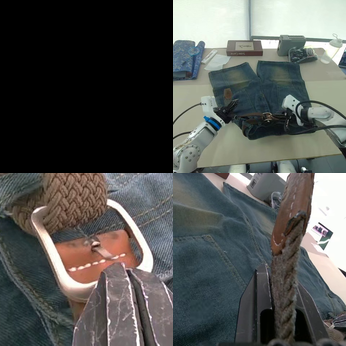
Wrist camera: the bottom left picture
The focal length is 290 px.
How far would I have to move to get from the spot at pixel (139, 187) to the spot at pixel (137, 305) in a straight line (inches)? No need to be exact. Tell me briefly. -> approx 4 in
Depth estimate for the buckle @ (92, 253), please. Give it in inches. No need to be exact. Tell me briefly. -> It's roughly 5 in from the lens.
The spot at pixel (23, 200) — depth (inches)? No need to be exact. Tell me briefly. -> It's roughly 5 in from the lens.
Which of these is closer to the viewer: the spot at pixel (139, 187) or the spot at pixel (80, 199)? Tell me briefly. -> The spot at pixel (80, 199) is closest.
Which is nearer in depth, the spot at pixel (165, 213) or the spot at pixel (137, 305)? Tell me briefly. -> The spot at pixel (137, 305), it seems.
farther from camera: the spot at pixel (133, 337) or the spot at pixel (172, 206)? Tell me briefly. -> the spot at pixel (172, 206)
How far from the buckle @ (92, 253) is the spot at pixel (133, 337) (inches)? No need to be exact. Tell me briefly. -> Best guess: 2 in.
